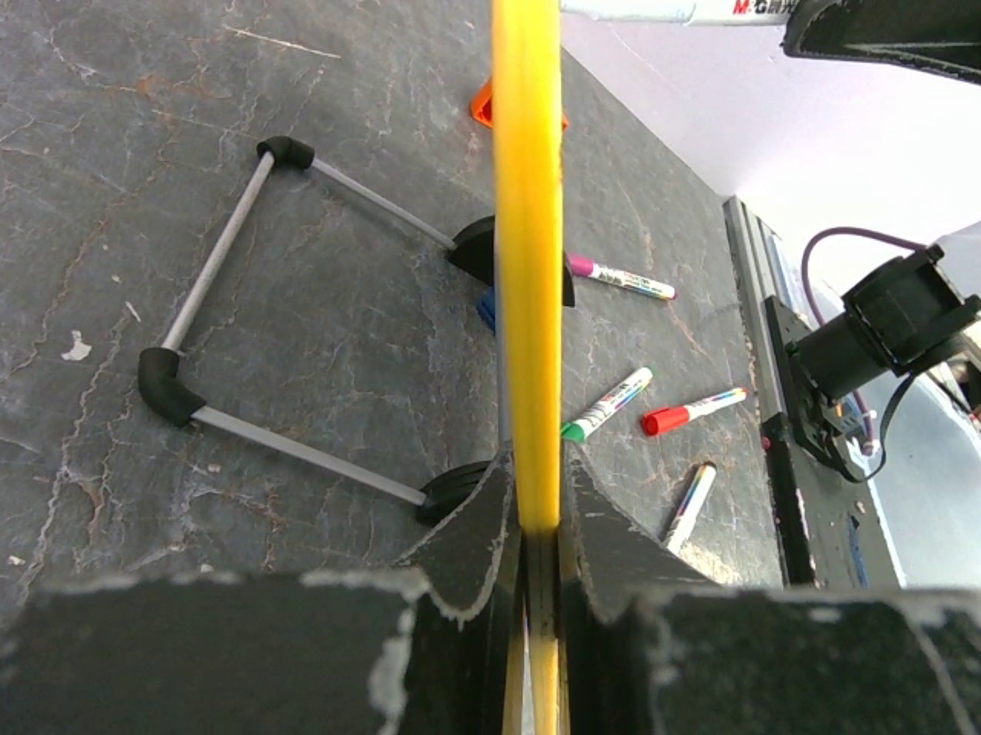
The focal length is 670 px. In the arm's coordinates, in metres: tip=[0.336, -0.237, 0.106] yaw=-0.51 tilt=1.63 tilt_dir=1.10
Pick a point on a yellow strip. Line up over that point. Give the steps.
Yellow strip: at (520, 156)
Where the gripper would land: (353, 607)
Gap right in the picture ≈ -0.056 m (as if seen from straight overhead; perspective puts the point's pixel right of the landing spot)
Gap up in the picture ≈ -0.037 m (as if seen from straight overhead; perspective puts the point's pixel above the landing spot)
Picture right, in the arm's axes = (cos(yaw), sin(yaw)) = (cos(-0.51), sin(-0.51)) = (0.873, -0.488)
Picture up, in the arm's axes = (-sin(yaw), cos(yaw)) = (0.488, 0.873)
Move = gap right × picture right + gap up × picture up = -0.056 × (0.873, -0.488) + (-0.037) × (0.488, 0.873) = (-0.067, -0.005) m
Target = tip + move = (0.336, -0.237) + (-0.067, -0.005) = (0.269, -0.242) m
Length of the move = √((-0.067)² + (-0.005)²) = 0.067 m
Already lined up (within 0.02 m)? 0.067 ≥ 0.02, so no
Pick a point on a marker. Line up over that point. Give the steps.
Marker: at (580, 429)
Where the gripper would land: (353, 607)
Gap right in the picture ≈ 0.092 m
Gap up in the picture ≈ 0.111 m
Picture right, in the arm's axes = (cos(yaw), sin(yaw)) = (cos(-0.51), sin(-0.51)) = (0.873, -0.488)
Picture up, in the arm's axes = (-sin(yaw), cos(yaw)) = (0.488, 0.873)
Move = gap right × picture right + gap up × picture up = 0.092 × (0.873, -0.488) + 0.111 × (0.488, 0.873) = (0.134, 0.052) m
Target = tip + move = (0.336, -0.237) + (0.134, 0.052) = (0.470, -0.185) m
Length of the move = √(0.134² + 0.052²) = 0.144 m
Already lined up (within 0.02 m)? 0.144 ≥ 0.02, so no
